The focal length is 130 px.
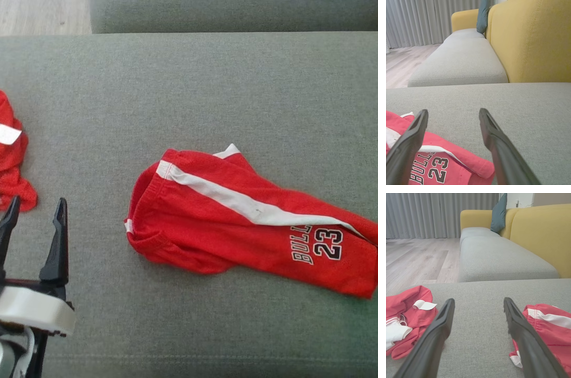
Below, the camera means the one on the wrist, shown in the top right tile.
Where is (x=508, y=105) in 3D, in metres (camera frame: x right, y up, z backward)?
(0.079, -0.035, -0.363)

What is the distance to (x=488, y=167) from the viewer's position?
191mm

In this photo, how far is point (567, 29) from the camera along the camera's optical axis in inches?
20.34

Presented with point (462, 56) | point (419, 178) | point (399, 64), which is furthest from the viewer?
point (399, 64)

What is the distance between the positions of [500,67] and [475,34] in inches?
51.61

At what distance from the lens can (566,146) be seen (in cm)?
26.0

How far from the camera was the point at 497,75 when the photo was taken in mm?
688

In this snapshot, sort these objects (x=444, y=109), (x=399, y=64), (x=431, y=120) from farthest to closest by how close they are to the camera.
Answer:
(x=399, y=64) > (x=444, y=109) > (x=431, y=120)

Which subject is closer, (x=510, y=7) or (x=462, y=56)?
(x=510, y=7)

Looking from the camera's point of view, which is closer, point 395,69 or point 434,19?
point 395,69

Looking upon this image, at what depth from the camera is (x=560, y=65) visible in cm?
57.8

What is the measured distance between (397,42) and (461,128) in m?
4.392

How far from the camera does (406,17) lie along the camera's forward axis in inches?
128.90

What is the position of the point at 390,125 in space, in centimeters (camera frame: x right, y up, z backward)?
(-19.1, -7.1, -23.9)

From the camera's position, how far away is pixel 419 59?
2330mm

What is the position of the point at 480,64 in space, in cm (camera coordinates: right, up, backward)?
(0.6, 15.4, -73.9)

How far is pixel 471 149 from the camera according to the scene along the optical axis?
0.240 m

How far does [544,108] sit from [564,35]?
0.328 m

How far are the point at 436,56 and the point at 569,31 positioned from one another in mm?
741

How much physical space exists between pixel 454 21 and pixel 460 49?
6.576ft

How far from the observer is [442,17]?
3.404 m

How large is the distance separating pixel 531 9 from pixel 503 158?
601 millimetres

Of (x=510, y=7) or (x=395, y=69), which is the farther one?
(x=395, y=69)
